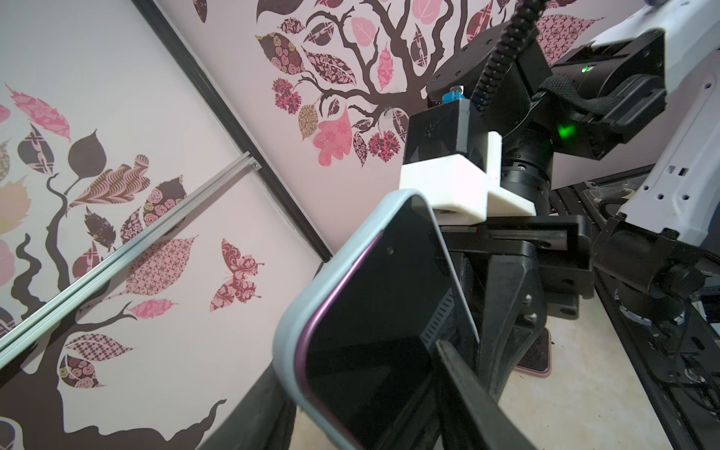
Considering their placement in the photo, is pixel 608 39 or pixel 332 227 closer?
pixel 608 39

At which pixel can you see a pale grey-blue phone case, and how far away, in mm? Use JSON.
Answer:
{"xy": [288, 343], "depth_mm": 59}

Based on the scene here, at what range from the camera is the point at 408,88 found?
580 mm

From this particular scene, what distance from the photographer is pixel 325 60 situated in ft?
1.954

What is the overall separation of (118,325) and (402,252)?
64.5 centimetres

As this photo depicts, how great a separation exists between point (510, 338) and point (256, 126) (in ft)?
2.616

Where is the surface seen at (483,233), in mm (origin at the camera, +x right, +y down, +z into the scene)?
(75, 11, 157)

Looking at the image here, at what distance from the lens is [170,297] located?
0.555 meters

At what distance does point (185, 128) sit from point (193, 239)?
273mm

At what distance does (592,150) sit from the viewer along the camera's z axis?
19.1cm

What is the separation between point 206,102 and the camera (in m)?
0.724

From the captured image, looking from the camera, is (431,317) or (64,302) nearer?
(431,317)

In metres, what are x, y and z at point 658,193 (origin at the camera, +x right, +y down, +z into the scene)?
(0.338, -0.022, 0.288)

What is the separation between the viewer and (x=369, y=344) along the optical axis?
2.91 inches

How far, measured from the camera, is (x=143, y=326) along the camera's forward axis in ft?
1.660

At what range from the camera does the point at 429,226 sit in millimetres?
97

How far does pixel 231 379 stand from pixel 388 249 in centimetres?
73.1

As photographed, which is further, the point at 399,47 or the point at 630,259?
the point at 399,47
